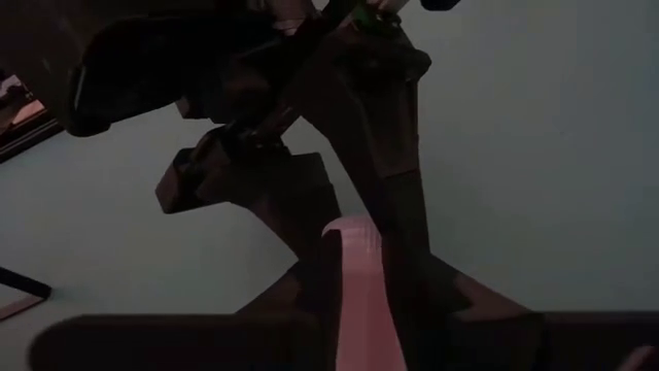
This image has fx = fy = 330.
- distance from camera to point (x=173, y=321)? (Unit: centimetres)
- 3.5 centimetres.
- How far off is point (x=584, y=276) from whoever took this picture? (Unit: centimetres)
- 13.8 centimetres.
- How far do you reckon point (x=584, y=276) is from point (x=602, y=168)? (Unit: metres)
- 0.056 metres.
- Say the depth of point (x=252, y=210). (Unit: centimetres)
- 14.4 centimetres.
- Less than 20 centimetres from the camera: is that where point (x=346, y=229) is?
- Yep.
